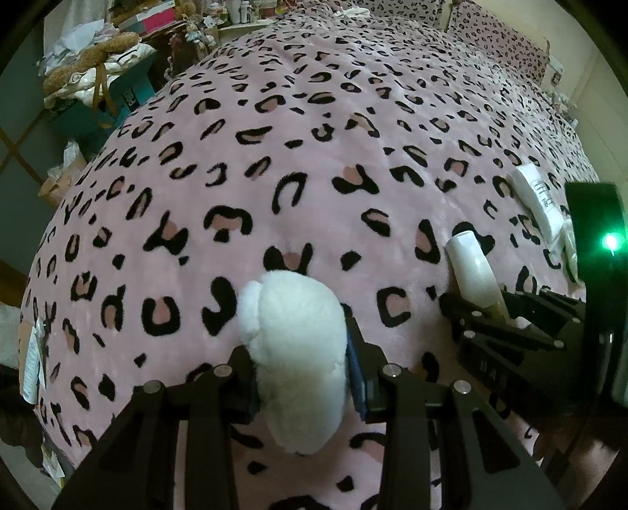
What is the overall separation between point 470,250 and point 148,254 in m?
0.26

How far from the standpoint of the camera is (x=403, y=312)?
158 mm

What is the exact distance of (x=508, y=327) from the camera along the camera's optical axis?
9.7 cm

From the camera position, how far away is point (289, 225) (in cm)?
17.6

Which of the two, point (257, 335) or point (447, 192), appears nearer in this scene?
point (257, 335)

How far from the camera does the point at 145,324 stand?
150mm

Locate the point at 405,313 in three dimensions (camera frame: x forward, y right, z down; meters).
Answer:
(0.158, 0.070, 0.036)

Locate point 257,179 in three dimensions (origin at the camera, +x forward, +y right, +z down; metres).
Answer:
(0.190, -0.041, -0.068)

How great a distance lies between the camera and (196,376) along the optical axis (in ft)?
0.46

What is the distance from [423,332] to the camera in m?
0.15

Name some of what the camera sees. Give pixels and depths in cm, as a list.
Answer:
- blanket (314,157): 19.8 cm

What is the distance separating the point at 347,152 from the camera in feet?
0.66

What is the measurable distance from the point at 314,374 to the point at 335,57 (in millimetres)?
445

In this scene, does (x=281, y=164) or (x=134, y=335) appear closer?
(x=134, y=335)

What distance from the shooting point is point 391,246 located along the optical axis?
171 millimetres

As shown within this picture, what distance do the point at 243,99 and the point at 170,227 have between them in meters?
0.18

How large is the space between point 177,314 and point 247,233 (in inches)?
3.17

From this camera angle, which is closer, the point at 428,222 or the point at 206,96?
the point at 428,222
